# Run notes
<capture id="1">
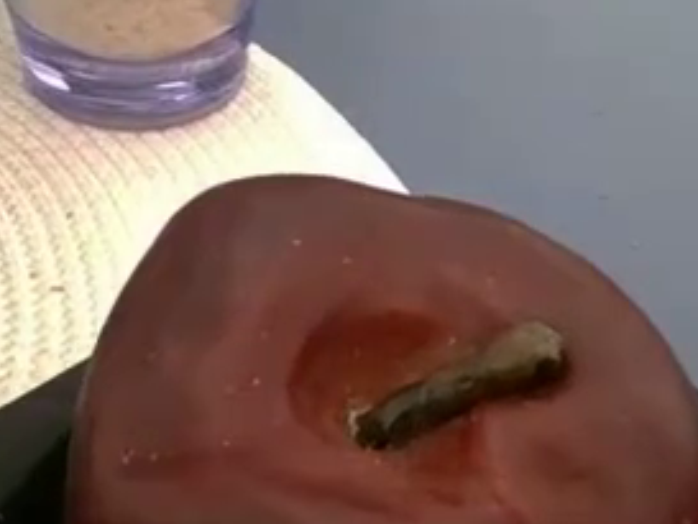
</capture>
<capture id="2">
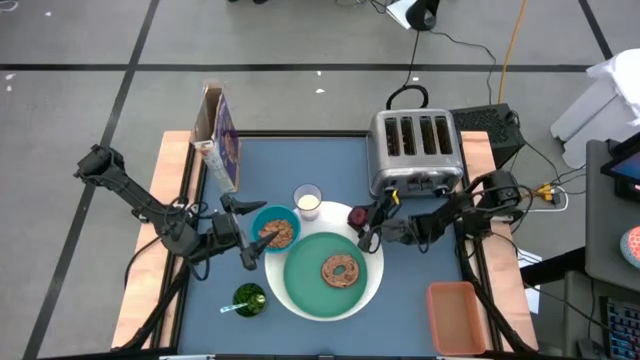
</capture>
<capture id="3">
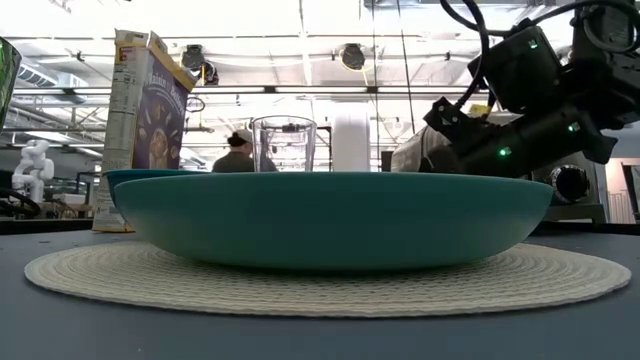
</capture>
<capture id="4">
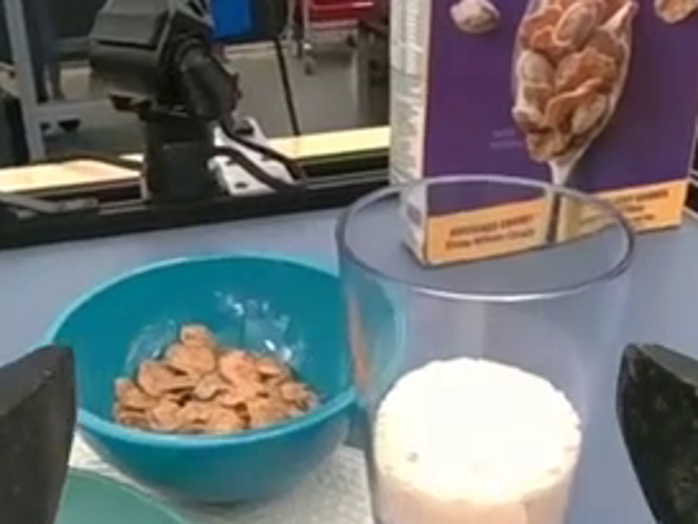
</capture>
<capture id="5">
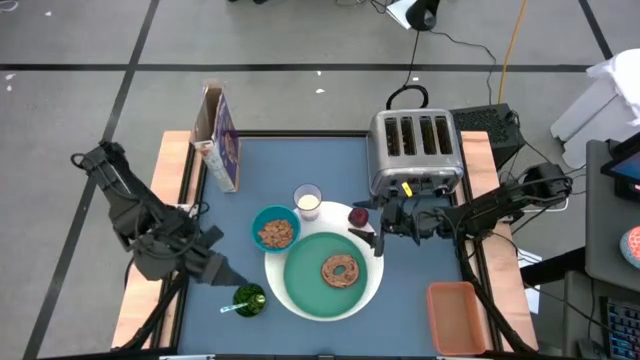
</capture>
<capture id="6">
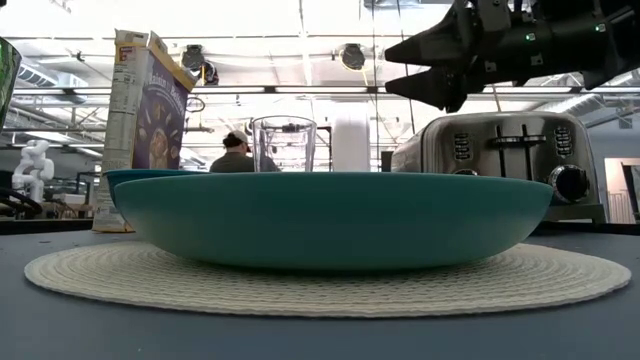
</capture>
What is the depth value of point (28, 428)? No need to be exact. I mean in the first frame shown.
Approximately 76 mm
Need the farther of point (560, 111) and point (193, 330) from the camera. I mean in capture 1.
Point (560, 111)
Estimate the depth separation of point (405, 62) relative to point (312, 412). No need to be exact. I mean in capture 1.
Approximately 164 mm
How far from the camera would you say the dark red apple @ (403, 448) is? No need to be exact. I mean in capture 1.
Approximately 68 mm
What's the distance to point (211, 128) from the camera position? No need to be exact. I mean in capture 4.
Approximately 581 mm
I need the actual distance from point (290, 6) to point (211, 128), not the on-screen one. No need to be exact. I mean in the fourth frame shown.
Approximately 3210 mm
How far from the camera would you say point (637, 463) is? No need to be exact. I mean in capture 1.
Approximately 68 mm
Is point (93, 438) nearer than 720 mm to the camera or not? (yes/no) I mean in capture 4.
Yes
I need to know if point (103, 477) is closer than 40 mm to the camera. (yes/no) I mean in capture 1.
No
